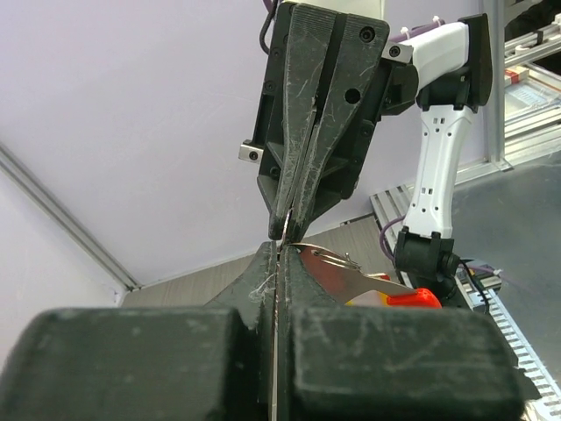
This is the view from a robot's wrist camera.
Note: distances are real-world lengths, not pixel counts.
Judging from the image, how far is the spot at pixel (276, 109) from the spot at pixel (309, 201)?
About 7.3 cm apart.
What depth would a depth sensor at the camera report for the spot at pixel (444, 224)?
Close to 49.5 cm.
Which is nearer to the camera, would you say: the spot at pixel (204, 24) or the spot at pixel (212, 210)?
That's the spot at pixel (204, 24).
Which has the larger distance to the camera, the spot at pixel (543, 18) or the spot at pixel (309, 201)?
The farther one is the spot at pixel (543, 18).
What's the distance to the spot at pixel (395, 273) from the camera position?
I'd say 66.2 cm.
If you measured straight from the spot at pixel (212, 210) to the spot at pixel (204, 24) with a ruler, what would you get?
approx 41.5 cm
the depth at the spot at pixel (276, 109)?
Around 19.7 cm.
